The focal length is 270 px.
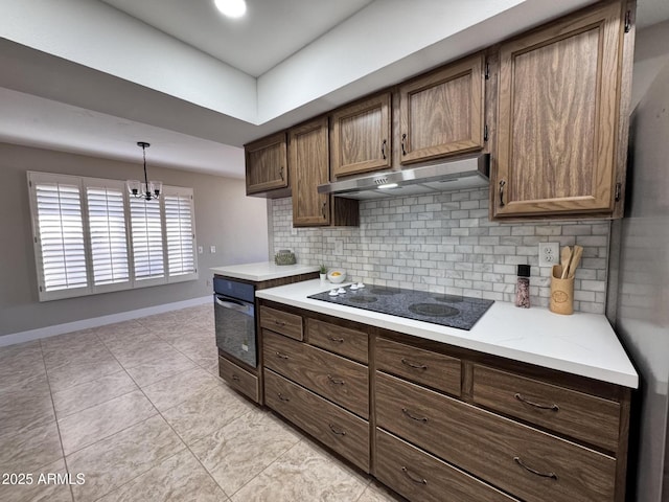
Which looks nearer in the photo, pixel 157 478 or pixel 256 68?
pixel 157 478

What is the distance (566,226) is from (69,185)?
5421mm

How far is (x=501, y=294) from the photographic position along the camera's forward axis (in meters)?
1.60

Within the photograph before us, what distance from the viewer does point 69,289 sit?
3803 mm

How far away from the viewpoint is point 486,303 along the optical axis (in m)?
1.54

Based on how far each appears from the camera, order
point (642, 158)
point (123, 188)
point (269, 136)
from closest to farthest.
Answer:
point (642, 158)
point (269, 136)
point (123, 188)

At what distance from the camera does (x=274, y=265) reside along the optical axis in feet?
8.86

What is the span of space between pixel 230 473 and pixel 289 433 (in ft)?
1.40

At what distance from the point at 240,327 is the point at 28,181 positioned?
372cm

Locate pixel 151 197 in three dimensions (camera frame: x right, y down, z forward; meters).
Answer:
(-2.41, -0.71, 3.57)

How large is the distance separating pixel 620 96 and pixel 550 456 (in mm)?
1338

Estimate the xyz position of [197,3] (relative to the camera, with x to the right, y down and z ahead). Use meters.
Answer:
(-0.72, -1.29, 1.42)

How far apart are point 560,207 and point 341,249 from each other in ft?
5.05

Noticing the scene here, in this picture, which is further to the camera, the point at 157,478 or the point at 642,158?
the point at 157,478

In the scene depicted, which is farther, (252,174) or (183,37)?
(252,174)

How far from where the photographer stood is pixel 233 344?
2242mm

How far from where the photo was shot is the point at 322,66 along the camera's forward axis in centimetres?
169

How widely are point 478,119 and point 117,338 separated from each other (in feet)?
15.5

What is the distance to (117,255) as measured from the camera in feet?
13.8

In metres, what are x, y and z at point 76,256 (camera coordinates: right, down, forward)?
(-3.64, 0.08, 3.83)

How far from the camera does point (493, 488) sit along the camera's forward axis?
1068mm

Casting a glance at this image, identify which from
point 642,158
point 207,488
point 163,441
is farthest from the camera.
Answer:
point 163,441

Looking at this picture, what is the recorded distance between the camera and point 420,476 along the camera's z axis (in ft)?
4.15
